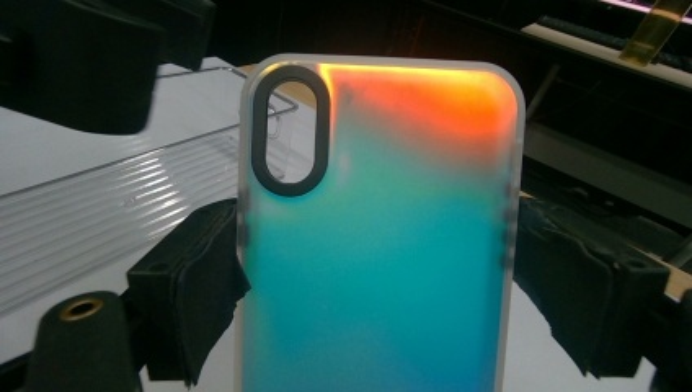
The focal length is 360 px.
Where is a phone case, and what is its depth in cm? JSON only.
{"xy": [376, 240], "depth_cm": 8.1}
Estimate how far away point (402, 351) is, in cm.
8.3
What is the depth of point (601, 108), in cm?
144.7
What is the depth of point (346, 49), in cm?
167.5
